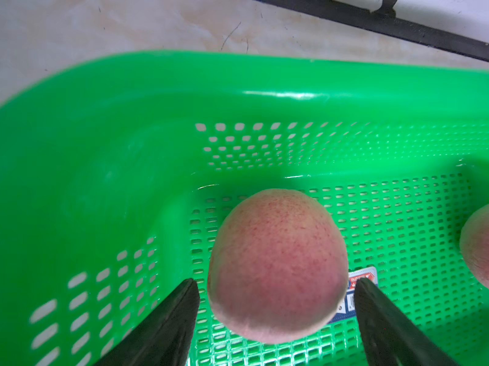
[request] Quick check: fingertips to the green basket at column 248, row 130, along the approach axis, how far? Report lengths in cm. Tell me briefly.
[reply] About 2.4 cm.
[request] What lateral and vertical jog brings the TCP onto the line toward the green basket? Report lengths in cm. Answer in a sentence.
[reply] Adjust 1.1 cm to the left and 6.5 cm up.
